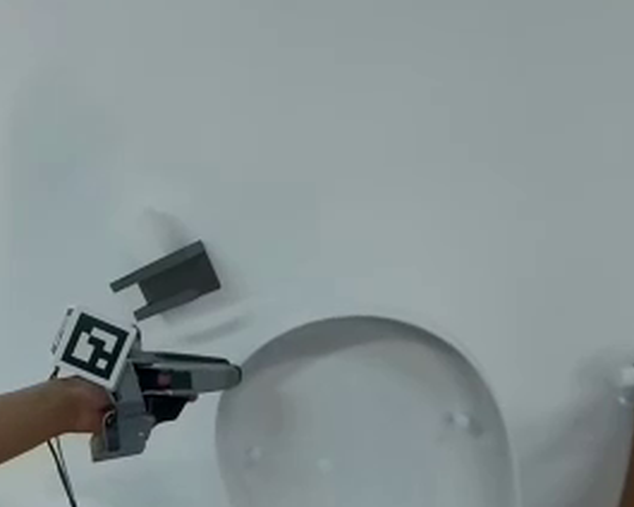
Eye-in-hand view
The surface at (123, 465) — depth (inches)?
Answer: around 30 inches
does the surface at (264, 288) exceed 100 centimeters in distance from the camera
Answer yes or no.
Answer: no
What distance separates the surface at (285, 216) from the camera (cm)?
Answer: around 63 centimeters
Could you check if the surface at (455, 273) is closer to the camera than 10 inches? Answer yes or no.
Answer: no
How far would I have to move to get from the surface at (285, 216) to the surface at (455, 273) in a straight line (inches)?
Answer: around 11 inches
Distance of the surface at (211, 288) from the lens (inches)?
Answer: around 25 inches
